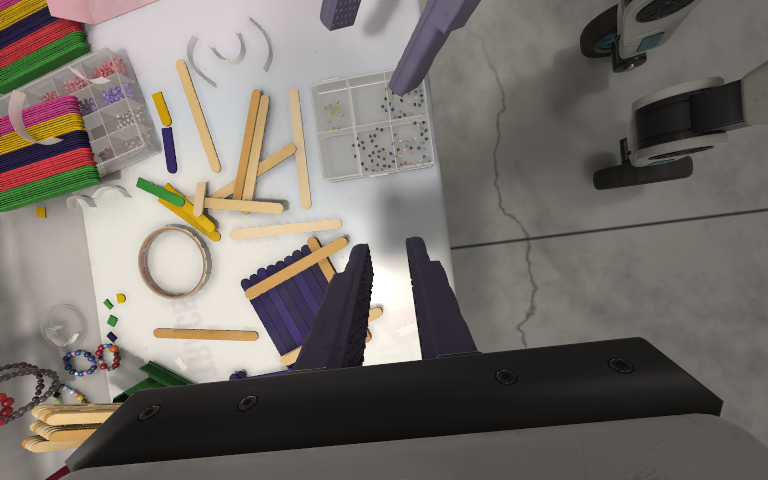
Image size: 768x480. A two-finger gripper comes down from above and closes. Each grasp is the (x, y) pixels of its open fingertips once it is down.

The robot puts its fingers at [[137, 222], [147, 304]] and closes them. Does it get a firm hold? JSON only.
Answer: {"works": false, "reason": "slips"}

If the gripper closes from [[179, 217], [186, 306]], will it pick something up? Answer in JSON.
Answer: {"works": true}

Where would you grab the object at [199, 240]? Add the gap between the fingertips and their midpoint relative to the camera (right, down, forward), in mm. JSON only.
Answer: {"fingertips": [[167, 218], [186, 305]], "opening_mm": 90, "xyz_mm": [-209, 22, 308]}

